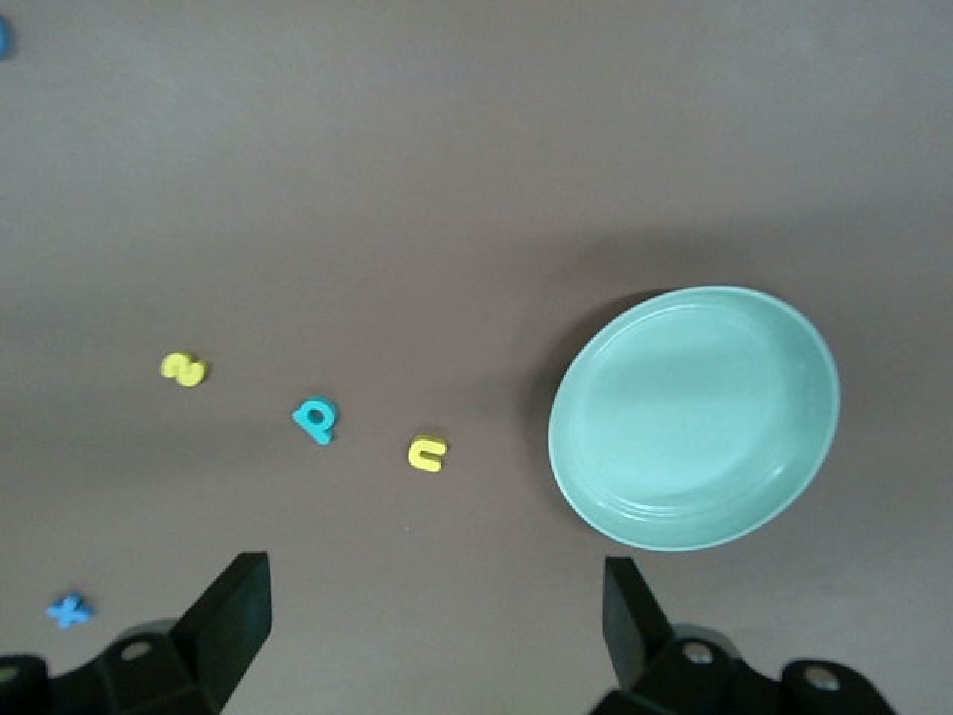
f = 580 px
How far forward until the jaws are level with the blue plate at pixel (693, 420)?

roughly 246 millimeters

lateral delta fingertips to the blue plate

165 millimeters right

